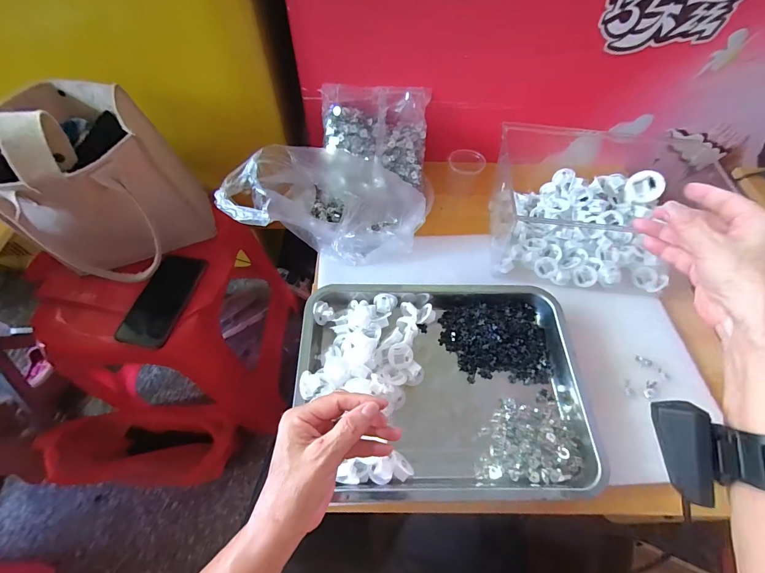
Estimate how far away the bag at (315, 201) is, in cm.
54.1
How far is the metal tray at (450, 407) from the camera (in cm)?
47.4
